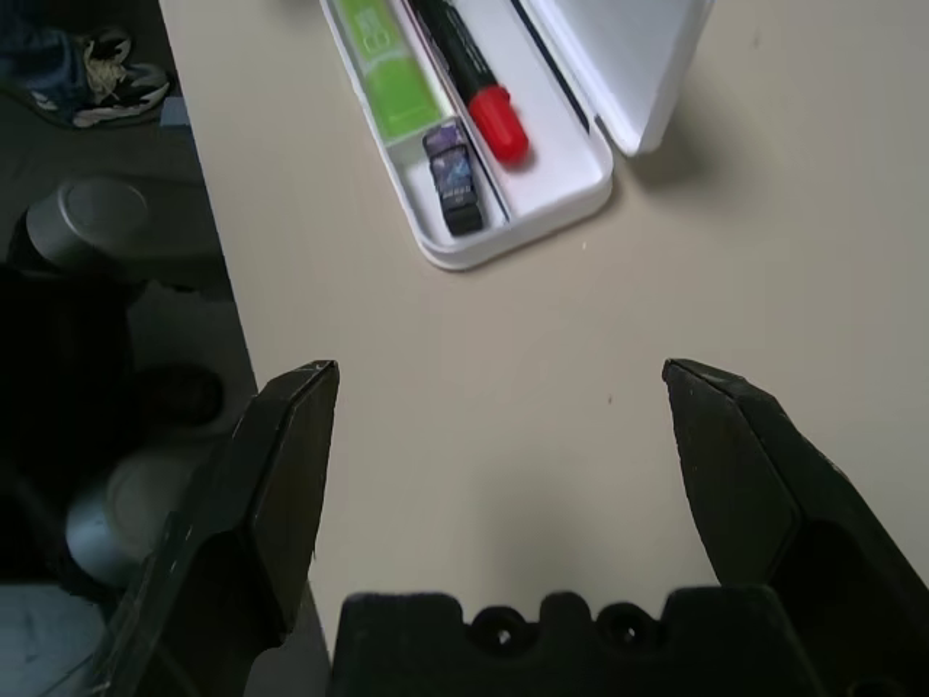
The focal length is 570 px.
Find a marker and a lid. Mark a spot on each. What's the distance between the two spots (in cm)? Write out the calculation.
Marker: pixel (485, 98), depth ≈ 24.6 cm
Lid: pixel (627, 50), depth ≈ 20.1 cm
Difference across the image ≈ 4.8 cm
Depth difference = 24.6 - 20.1 = 4.5 cm
Distance = √(difference across the image² + depth difference²) = √(4.8² + 4.5²) = 6.6 cm
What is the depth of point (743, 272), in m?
0.215
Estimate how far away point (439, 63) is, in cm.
26.6
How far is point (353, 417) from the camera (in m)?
0.229
